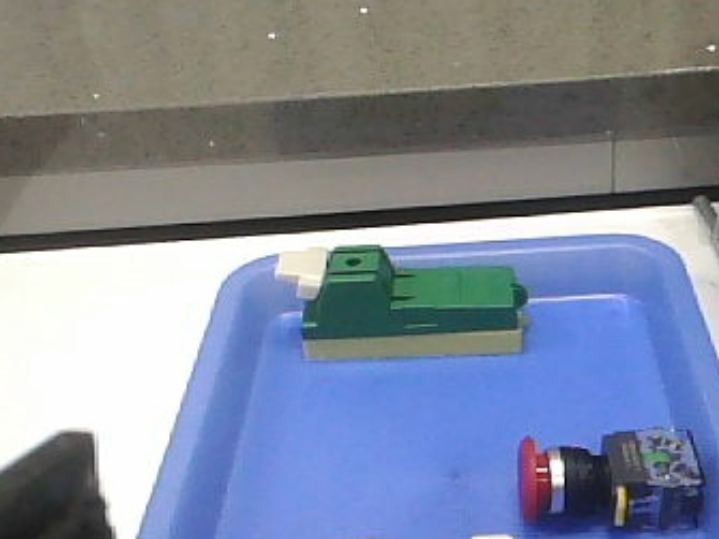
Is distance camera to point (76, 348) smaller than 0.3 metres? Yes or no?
no
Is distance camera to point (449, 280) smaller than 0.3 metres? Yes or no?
no
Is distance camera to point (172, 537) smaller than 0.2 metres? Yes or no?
no
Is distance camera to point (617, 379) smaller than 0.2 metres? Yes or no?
no
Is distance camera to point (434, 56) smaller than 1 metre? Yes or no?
yes
